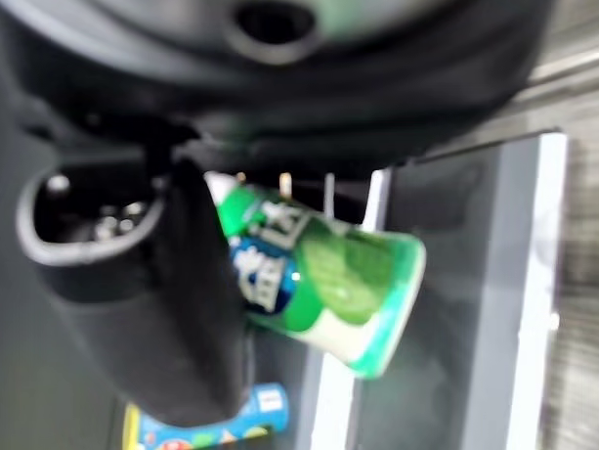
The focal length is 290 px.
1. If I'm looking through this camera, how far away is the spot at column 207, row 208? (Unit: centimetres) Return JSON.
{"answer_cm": 6.7}
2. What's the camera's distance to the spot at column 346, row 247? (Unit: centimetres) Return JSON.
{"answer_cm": 10.8}
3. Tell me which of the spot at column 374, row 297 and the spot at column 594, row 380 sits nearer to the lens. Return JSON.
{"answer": "spot at column 374, row 297"}
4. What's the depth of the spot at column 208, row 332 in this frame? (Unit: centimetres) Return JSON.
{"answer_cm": 6.8}
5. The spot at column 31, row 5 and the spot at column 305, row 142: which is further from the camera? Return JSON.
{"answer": "spot at column 305, row 142"}
